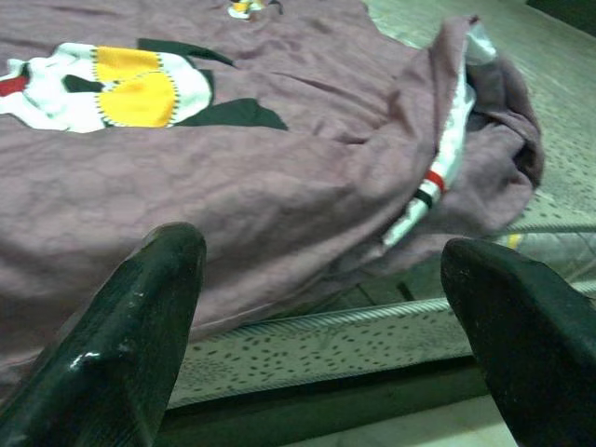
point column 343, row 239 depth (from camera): 257 mm
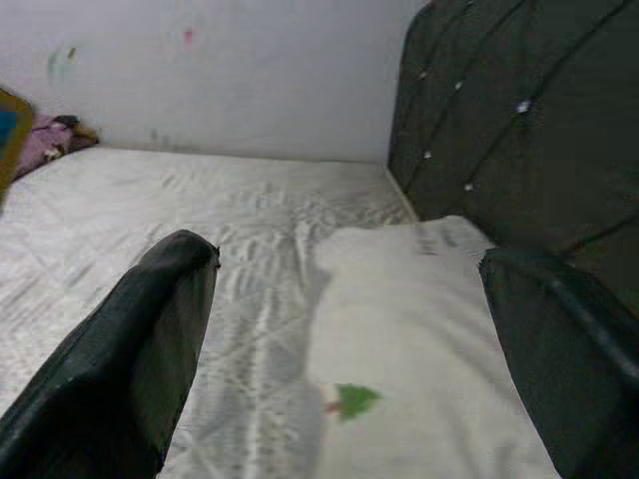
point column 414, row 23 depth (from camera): 1229 mm
